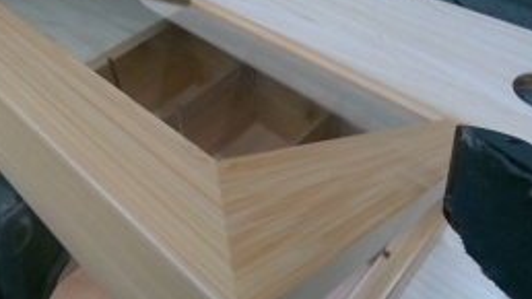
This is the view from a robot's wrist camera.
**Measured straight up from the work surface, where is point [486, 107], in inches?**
0.0 inches.

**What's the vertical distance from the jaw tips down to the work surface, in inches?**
6.9 inches.

